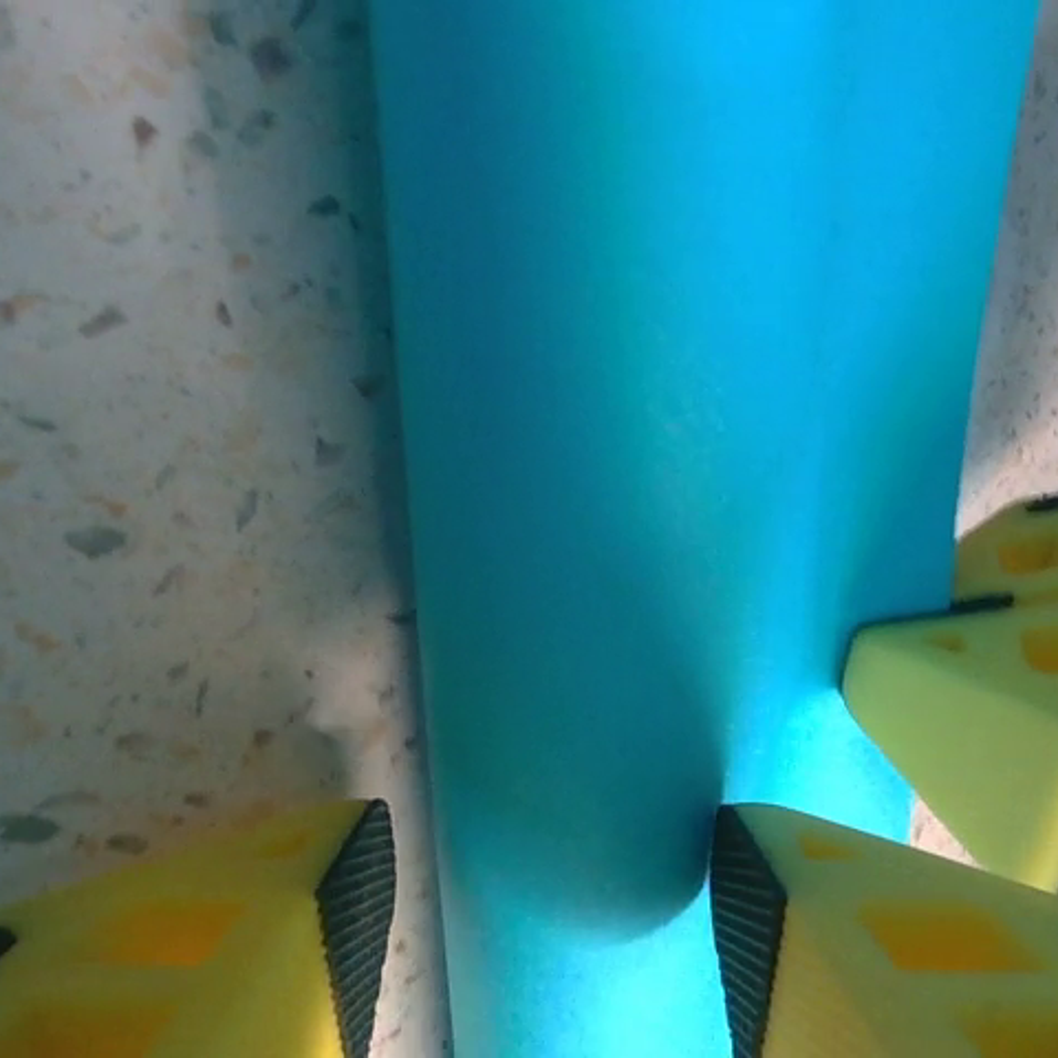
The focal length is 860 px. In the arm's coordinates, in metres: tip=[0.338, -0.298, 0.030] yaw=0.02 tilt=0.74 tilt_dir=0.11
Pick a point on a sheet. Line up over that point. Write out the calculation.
Sheet: at (695, 397)
Spot straight below the gripper: (551, 843)
Offset right in the picture ≈ 0.013 m
Offset up in the picture ≈ 0.049 m
Picture right, in the arm's axes = (cos(yaw), sin(yaw)) = (cos(0.02), sin(0.02)) = (1.000, 0.020)
Picture up, in the arm's axes = (-sin(yaw), cos(yaw)) = (-0.020, 1.000)
Move = offset right · picture right + offset up · picture up = 0.013 · (1.000, 0.020) + 0.049 · (-0.020, 1.000) = (0.012, 0.049) m
New position = tip + move = (0.338, -0.298) + (0.012, 0.049) = (0.350, -0.249) m
Length of the move = √(0.012² + 0.049²) = 0.050 m
Already lined up (within 0.02 m)? 0.050 ≥ 0.02, so no
